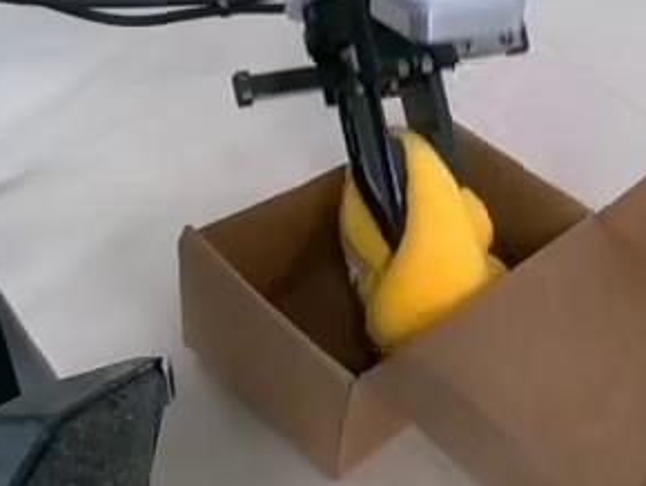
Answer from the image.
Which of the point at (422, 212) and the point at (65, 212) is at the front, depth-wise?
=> The point at (422, 212).
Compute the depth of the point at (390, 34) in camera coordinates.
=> 12.6 inches.
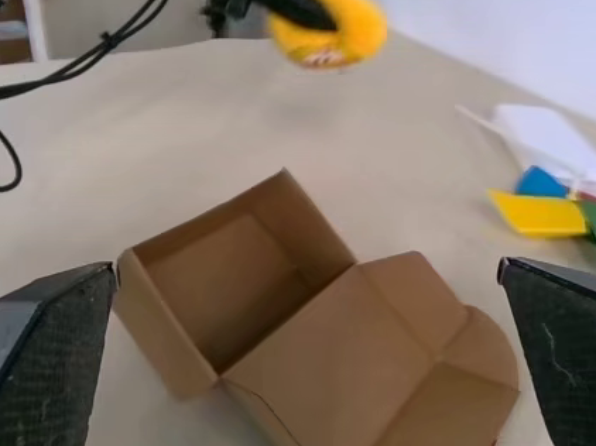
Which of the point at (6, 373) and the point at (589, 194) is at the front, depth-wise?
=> The point at (6, 373).
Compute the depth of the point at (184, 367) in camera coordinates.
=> 12.0 inches.
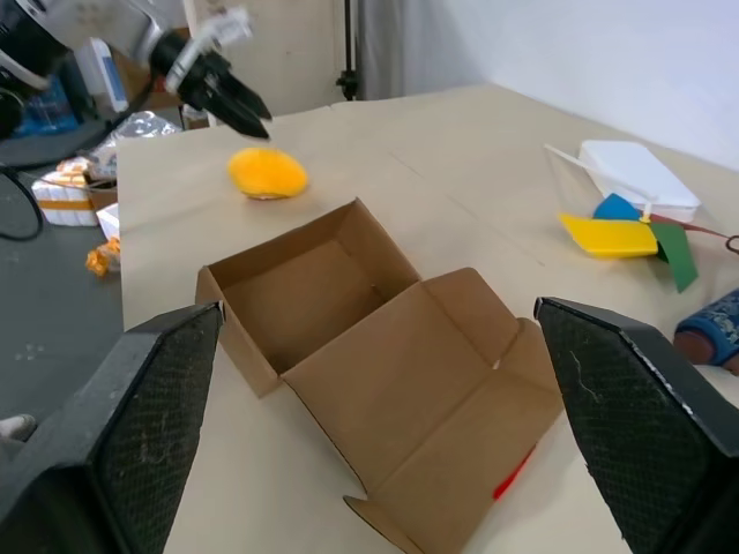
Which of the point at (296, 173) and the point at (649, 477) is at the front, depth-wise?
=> The point at (649, 477).
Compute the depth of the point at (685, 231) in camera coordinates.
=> 17.6 inches.
